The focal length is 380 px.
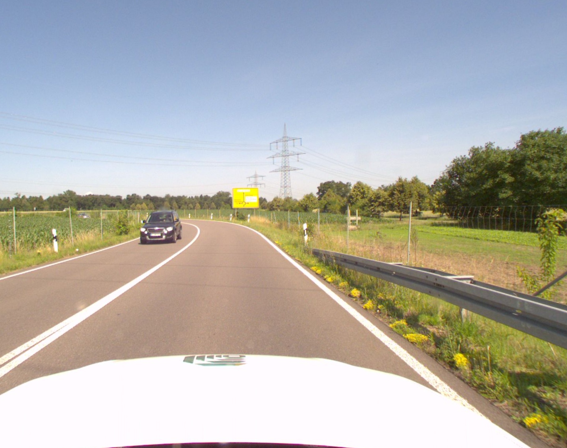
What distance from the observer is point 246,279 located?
8.49 meters

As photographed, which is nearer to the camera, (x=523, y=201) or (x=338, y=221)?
(x=523, y=201)

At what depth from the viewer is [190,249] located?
49.4 feet

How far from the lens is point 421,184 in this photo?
86.4m

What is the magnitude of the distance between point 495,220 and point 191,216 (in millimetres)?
45355

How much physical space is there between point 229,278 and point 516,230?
3557 cm

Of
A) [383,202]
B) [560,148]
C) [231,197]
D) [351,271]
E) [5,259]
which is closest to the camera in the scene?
[351,271]

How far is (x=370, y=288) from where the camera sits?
7.41 metres

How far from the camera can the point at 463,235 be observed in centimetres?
3528

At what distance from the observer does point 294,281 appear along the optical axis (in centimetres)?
824

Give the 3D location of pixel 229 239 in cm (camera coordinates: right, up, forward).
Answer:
(-299, -80, 1997)

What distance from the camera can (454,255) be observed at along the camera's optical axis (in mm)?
23029

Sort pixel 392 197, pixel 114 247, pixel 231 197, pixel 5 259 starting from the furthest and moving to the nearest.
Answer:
pixel 392 197
pixel 231 197
pixel 114 247
pixel 5 259

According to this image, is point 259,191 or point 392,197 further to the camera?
point 392,197

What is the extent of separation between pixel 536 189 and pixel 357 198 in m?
47.5

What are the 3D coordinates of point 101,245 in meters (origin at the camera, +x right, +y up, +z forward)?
(-8.64, -1.02, 16.85)

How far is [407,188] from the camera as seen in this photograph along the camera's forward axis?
222ft

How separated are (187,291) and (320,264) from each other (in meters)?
4.26

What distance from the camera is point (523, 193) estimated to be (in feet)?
124

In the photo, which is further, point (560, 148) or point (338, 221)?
point (338, 221)

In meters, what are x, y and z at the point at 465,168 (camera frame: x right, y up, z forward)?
(18.94, 6.05, 45.97)

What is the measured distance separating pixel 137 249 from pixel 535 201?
35815 mm

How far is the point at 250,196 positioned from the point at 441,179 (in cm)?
2217
